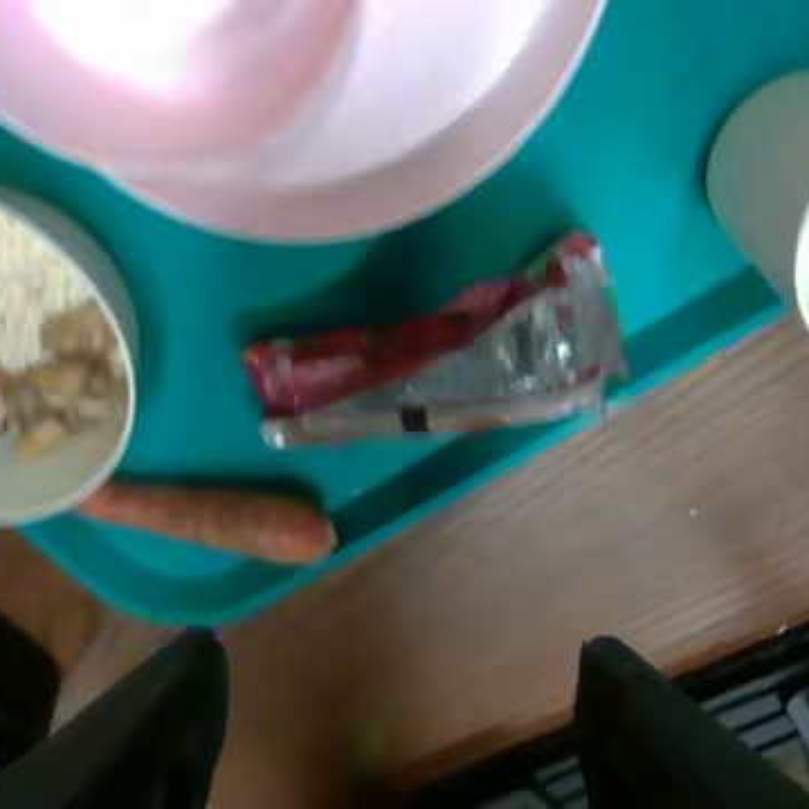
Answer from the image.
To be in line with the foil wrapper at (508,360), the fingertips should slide 3.3 centimeters to the right.
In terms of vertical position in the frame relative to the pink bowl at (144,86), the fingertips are further down.
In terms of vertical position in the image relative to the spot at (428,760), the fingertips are further up.
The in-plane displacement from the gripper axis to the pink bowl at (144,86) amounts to 8.0 centimeters to the left and 6.2 centimeters up.
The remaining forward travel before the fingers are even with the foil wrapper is 14.3 centimeters.
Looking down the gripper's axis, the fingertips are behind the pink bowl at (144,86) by 17.4 centimeters.
